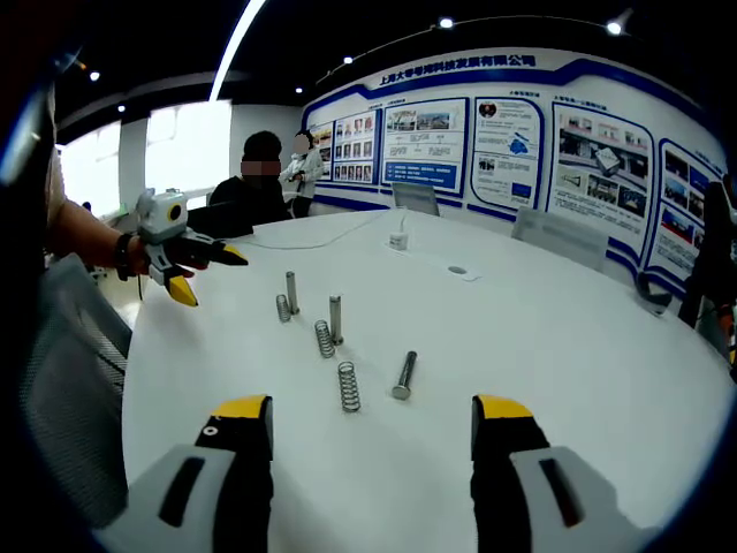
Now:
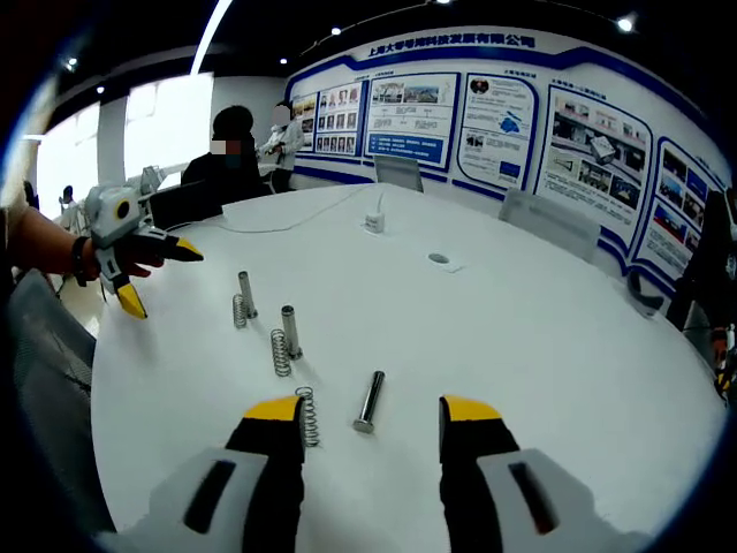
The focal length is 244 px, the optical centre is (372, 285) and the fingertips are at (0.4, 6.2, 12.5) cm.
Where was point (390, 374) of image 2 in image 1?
[421, 355]
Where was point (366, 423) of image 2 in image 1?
[405, 388]
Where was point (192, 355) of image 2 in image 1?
[238, 343]
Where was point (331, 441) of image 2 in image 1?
[370, 407]
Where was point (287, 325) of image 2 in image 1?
[334, 312]
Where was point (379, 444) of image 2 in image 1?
[413, 409]
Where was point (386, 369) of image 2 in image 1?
[417, 351]
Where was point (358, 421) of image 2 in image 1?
[397, 387]
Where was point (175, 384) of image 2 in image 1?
[220, 366]
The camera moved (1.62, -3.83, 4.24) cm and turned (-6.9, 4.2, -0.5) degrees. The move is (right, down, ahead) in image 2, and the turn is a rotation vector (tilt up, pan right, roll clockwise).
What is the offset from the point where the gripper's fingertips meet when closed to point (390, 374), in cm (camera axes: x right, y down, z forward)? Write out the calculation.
Same point in image 1: (421, 355)
Lens distortion: small
Without the rotation = (421, 355) rotated by (6.9, -4.2, 0.5) degrees = (401, 324)
Disparity in y = 324 - 374 = -50 px
Pixels from centre = 324 - 285 = 39 px
Depth = (focal length × move down - pixels from centre × move ahead) / disparity = (244 × (-3.83) - 39 × 4.24) / (-50) = (-934.52 - 165.36) / (-50) = -1099.88 / (-50) = 22.0 cm
Right of the camera ≈ 1.6 cm
Down from the camera ≈ 8.5 cm
Offset = (right, down, depth) - fingertips = (1.6, 8.5, 22.0) - (0.4, 6.2, 12.5) = (1.2, 2.3, 9.5) cm
Between the fingers? no
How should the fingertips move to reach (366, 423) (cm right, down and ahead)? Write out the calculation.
Same point in image 1: (405, 388)
Lens distortion: too large to triangulate
Depth by eye ≈ 16.2 cm
Right of the camera ≈ -0.5 cm
Down from the camera ≈ 10.4 cm
Offset = (right, down, depth) - fingertips = (-0.5, 10.4, 16.2) - (0.4, 6.2, 12.5) = (-0.9, 4.2, 3.7) cm
Between the fingers? no
